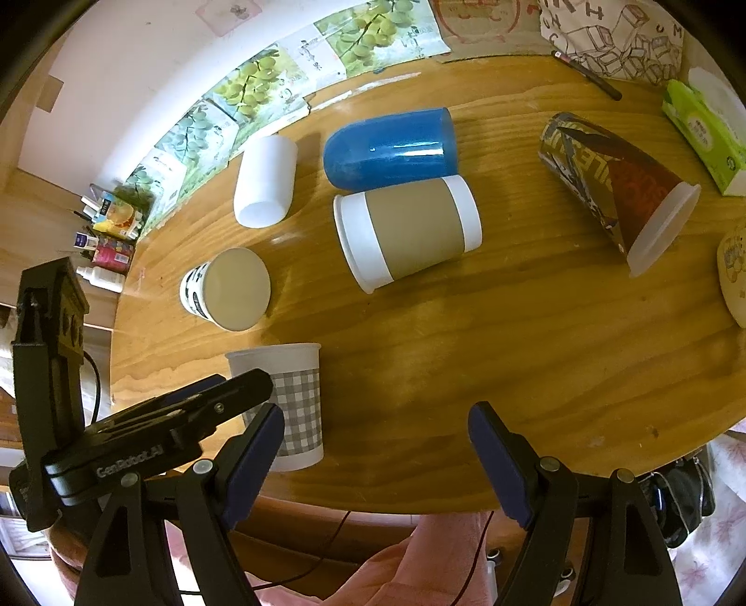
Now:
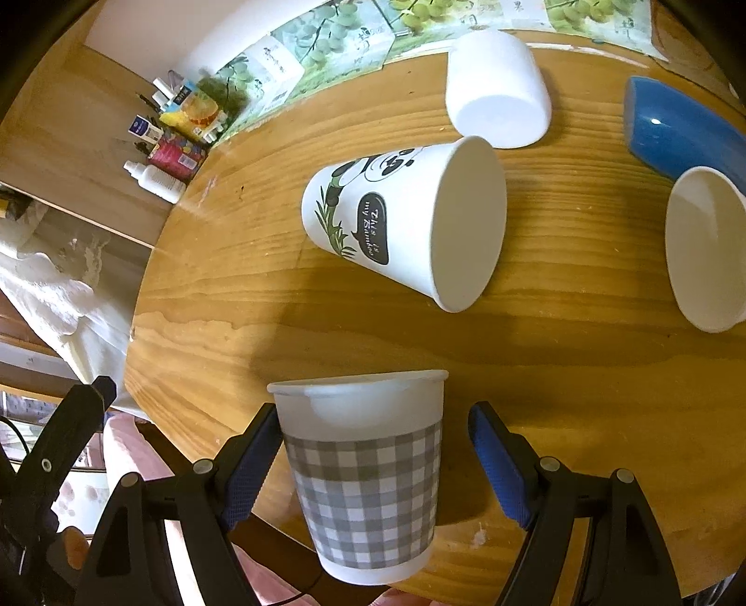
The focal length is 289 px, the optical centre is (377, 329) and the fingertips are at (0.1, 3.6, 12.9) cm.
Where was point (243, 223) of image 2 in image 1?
[166, 303]
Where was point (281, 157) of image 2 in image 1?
[178, 252]
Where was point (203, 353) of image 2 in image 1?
[160, 391]
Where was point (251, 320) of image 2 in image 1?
[181, 361]
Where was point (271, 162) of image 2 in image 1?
[173, 257]
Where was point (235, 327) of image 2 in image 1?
[173, 369]
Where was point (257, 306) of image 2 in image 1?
[182, 353]
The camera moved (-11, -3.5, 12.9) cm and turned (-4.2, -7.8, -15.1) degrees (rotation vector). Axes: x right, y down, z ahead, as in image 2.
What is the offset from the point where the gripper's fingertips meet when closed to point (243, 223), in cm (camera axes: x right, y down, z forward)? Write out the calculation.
Match in image 1: (166, 303)
Lens distortion: too large to triangulate
Depth ≈ 24.2 cm
Right of the camera ≈ -12.9 cm
Down from the camera ≈ -10.2 cm
From the fingertips = (right, down, depth) - fingertips = (-12.9, -10.2, 24.2) - (0.1, 3.6, 12.9) = (-13.0, -13.8, 11.3) cm
Between the fingers? no
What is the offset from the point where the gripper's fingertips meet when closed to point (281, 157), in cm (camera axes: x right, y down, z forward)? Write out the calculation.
Match in image 1: (178, 252)
Lens distortion: too large to triangulate
Depth ≈ 24.3 cm
Right of the camera ≈ -9.8 cm
Down from the camera ≈ -17.5 cm
From the fingertips = (right, down, depth) - fingertips = (-9.8, -17.5, 24.3) - (0.1, 3.6, 12.9) = (-9.9, -21.1, 11.4) cm
Between the fingers? no
